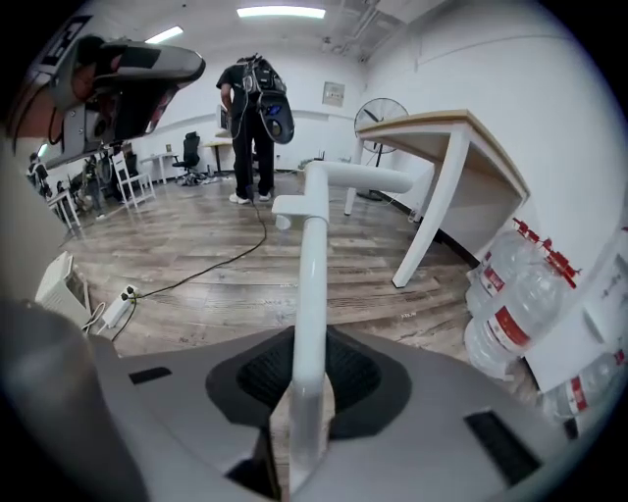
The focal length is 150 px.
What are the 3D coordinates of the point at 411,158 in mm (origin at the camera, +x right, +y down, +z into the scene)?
(1210, -1215, 1472)

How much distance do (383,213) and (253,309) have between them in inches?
62.92

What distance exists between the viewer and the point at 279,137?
102.0 cm

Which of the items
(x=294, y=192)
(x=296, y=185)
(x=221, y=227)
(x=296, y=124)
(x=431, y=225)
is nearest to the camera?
(x=431, y=225)

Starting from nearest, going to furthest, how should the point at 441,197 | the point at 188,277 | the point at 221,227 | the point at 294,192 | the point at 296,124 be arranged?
the point at 441,197 → the point at 188,277 → the point at 221,227 → the point at 294,192 → the point at 296,124

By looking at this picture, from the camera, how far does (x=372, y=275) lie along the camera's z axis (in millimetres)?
713

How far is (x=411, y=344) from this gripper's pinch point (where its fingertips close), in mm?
550

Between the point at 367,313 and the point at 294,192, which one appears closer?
the point at 367,313

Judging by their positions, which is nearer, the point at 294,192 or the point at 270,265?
the point at 270,265

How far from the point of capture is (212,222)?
985 mm

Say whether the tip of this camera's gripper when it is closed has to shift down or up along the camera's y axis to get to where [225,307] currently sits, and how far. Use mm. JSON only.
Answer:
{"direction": "down", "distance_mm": 142}

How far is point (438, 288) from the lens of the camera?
26.38 inches

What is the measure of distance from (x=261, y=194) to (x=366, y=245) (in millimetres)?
1174

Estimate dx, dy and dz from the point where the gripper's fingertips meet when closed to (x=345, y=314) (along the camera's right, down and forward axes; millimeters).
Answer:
(121, 168, 417)

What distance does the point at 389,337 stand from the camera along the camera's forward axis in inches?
17.84

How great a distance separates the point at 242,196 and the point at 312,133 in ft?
8.503

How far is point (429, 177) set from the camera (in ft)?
3.971

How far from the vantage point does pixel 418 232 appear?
51.5 cm

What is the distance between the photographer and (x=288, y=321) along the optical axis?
482 mm

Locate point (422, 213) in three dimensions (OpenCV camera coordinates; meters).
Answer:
(1.197, -0.467, 1.415)

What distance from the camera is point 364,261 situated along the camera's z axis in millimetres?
798

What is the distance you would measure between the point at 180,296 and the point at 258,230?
599 millimetres

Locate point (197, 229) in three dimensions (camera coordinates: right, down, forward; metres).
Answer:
(-0.834, -0.178, 0.884)

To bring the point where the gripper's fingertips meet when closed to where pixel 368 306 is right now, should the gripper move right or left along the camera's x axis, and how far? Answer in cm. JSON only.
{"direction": "right", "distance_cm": 22.0}

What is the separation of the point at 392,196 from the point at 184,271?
2.414 meters

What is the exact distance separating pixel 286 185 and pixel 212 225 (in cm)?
147.0
